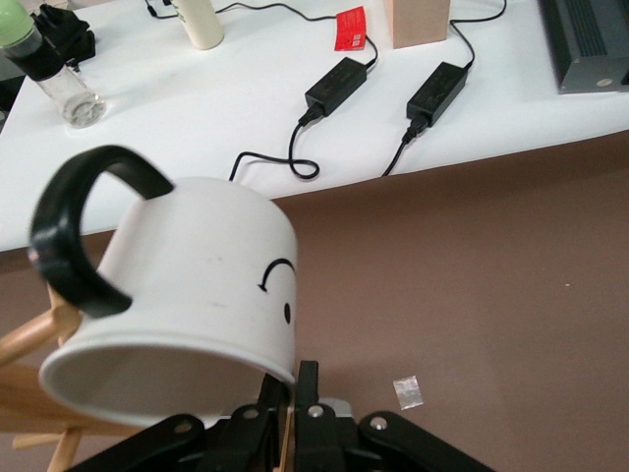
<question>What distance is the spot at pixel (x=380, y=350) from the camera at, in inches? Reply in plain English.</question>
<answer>That's 16.8 inches.</answer>
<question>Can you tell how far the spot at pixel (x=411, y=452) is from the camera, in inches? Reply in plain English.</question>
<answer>It's 3.8 inches away.</answer>
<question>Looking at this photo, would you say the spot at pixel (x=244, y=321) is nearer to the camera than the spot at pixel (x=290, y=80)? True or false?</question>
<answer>true</answer>
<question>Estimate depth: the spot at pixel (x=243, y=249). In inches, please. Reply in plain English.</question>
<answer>Somewhere near 5.7 inches.</answer>
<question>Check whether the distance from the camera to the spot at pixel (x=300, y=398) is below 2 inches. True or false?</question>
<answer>false</answer>
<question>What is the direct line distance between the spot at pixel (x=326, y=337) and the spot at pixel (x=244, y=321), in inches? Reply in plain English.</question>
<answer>Estimated: 13.0 inches.</answer>
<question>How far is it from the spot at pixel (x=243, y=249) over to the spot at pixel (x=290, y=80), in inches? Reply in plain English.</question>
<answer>Looks like 24.2 inches.</answer>
